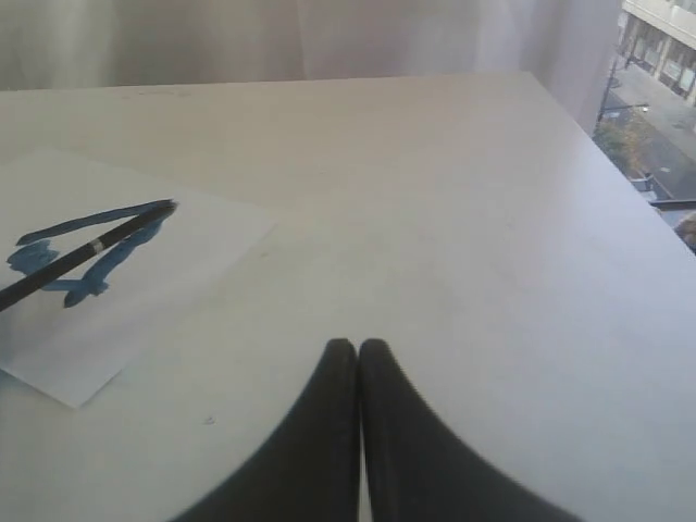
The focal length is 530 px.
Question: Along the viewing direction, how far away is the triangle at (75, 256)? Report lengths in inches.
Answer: approximately 14.3in

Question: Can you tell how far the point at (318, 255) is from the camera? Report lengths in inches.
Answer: approximately 16.0in

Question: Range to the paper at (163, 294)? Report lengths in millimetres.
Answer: approximately 373mm

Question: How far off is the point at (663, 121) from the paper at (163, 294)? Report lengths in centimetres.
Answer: approximately 256.6cm

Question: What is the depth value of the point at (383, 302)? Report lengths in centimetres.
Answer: approximately 36.1cm

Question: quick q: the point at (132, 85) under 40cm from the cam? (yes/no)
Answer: no

